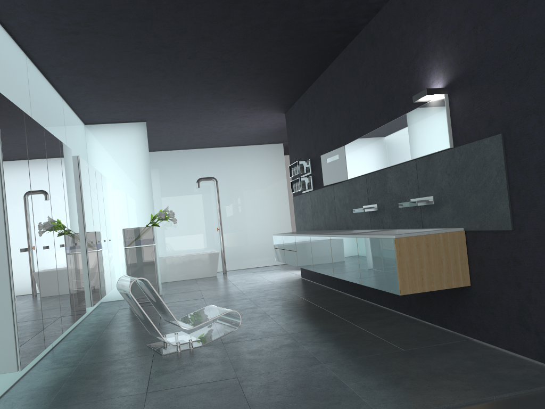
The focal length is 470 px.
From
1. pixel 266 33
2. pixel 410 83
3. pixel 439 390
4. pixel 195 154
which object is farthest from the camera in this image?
pixel 195 154

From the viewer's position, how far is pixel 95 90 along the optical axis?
7835mm

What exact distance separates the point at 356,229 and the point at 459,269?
2.74 metres

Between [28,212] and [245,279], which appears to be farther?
[245,279]

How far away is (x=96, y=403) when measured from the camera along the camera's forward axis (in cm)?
382

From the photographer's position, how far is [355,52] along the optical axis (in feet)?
21.8

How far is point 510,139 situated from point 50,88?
21.2 ft

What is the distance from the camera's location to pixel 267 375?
410 cm

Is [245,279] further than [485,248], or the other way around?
[245,279]

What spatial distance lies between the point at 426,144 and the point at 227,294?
5478 mm

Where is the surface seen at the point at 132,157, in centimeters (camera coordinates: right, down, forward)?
(-302, -122, 1016)

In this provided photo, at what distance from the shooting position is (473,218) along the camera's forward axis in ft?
14.3

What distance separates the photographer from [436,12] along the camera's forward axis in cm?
466

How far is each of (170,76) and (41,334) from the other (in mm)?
4617

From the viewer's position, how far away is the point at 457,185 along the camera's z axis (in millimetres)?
4556

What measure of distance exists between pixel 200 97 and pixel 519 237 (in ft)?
21.2

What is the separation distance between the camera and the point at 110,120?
9855 mm

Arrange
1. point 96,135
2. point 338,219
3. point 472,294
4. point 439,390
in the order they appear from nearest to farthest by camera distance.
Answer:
1. point 439,390
2. point 472,294
3. point 338,219
4. point 96,135

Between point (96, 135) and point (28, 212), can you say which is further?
point (96, 135)

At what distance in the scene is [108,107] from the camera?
892 centimetres

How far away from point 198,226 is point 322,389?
10.9 meters

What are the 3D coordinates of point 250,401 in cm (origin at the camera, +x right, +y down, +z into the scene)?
(-16, 139, 352)

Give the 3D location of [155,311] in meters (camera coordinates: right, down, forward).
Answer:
(-2.03, 1.67, 8.16)
